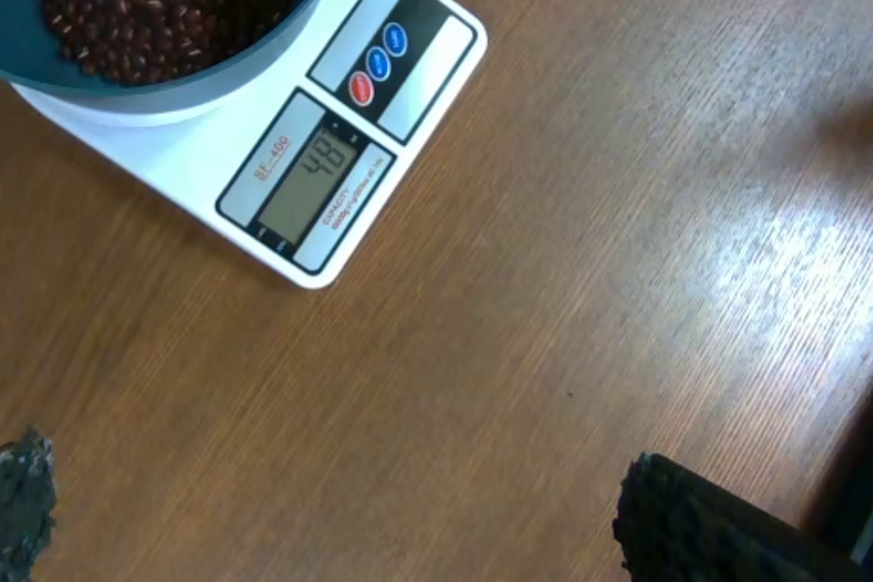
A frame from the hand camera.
the display at column 308, row 171 z distance from camera - 27.8 cm
the display at column 308, row 171 horizontal offset from tool tip - 1.7 cm left
